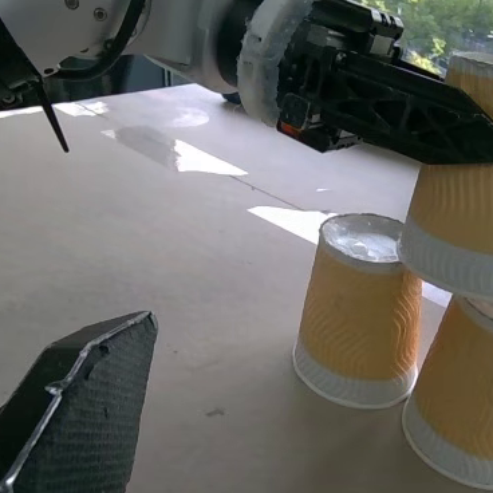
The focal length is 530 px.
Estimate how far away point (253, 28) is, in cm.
22.6
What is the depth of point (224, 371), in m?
0.296
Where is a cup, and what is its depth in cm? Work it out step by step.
Position in the image: (355, 347)
Edges: (352, 406), (365, 215)
Apparent size = sqrt((365 - 352)**2 + (406 - 215)**2) = 191 px
Physical size ~ 10.2 cm
Distance = focal length * physical size / apparent size = 530 * 10.2 / 191 = 28.3 cm
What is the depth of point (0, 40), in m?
0.223
